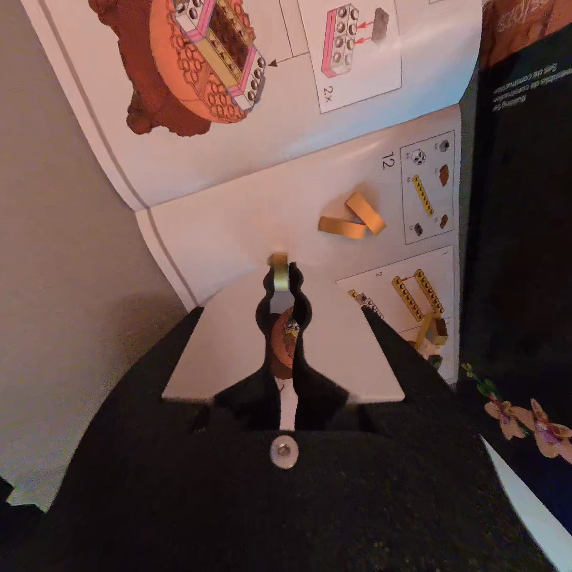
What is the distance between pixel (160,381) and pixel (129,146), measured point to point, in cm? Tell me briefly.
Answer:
Straight-line distance, pixel (160,381) to pixel (129,146): 10.9 centimeters.
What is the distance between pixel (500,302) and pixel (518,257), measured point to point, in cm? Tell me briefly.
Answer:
Straight-line distance, pixel (500,302) to pixel (518,257): 3.0 centimeters.
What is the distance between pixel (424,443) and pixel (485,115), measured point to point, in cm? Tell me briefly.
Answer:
Straight-line distance, pixel (424,443) to pixel (485,115): 15.4 centimeters.
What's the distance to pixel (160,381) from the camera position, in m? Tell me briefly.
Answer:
The distance between the lens and pixel (160,381) is 0.067 meters.
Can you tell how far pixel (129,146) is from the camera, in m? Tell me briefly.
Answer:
The camera sees pixel (129,146) at a depth of 0.112 meters.
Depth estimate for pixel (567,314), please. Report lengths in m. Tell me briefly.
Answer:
Pixel (567,314) appears at a camera distance of 0.106 meters.
